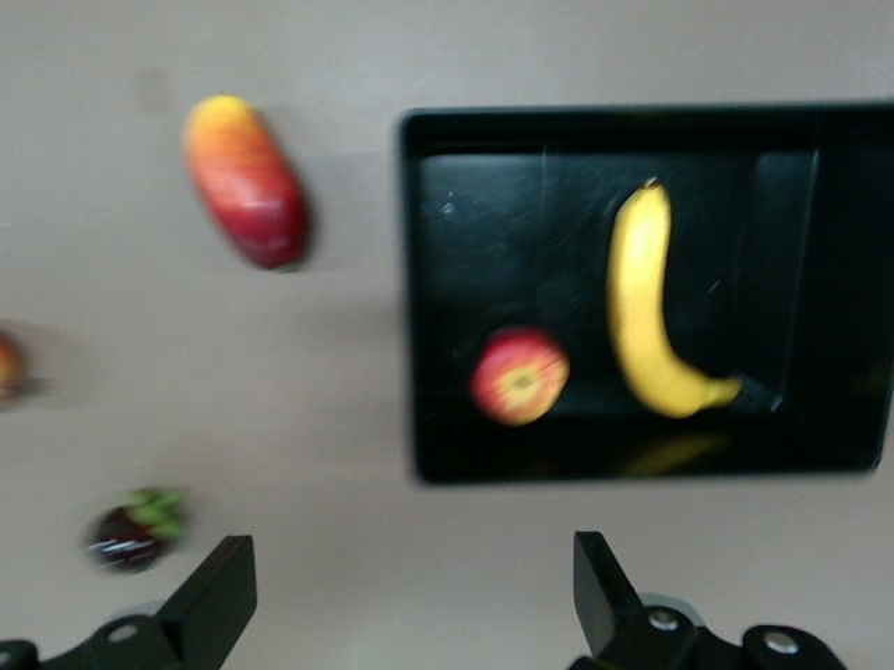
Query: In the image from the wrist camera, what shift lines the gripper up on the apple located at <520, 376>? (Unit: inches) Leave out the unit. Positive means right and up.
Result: (2.3, 0.7)
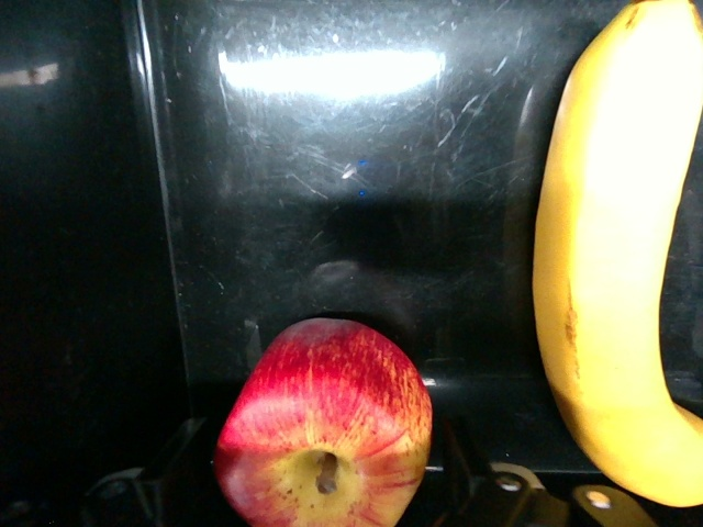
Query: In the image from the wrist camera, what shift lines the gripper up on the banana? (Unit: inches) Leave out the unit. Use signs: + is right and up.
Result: (3.4, 4.3)
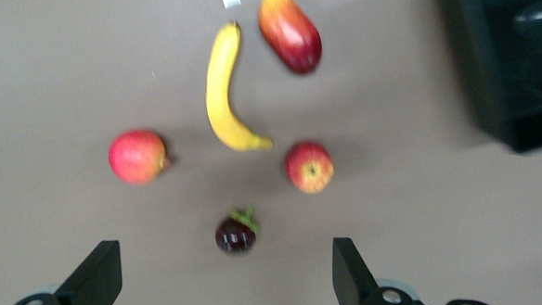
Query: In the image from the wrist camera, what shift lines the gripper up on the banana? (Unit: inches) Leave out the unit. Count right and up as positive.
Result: (-0.9, 0.3)
